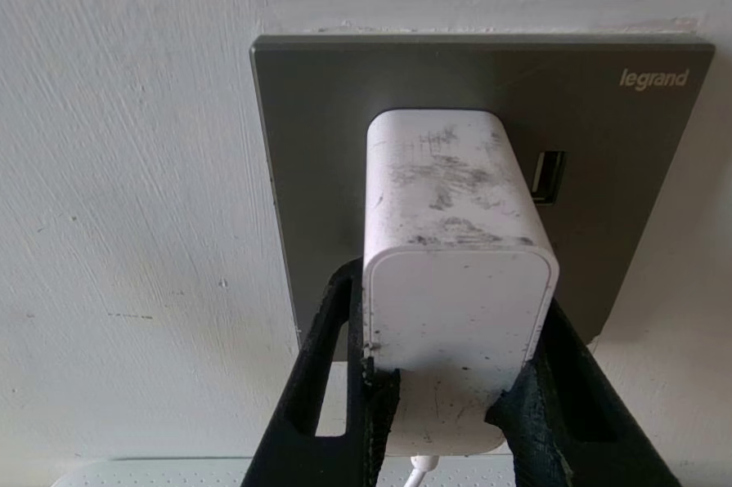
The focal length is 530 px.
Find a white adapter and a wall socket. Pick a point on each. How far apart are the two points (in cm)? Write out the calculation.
White adapter: pixel (459, 260), depth ≈ 8.1 cm
Wall socket: pixel (590, 95), depth ≈ 10.4 cm
Gap in the image plane ≈ 4.5 cm
Depth gap = 10.4 − 8.1 = 2.3 cm
Straight-line distance = √(gap in the image plane² + depth gap²) = √(4.5² + 2.3²) = 5.1 cm
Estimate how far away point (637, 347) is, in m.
0.165
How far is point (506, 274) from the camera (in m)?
0.083
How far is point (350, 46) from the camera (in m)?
0.098
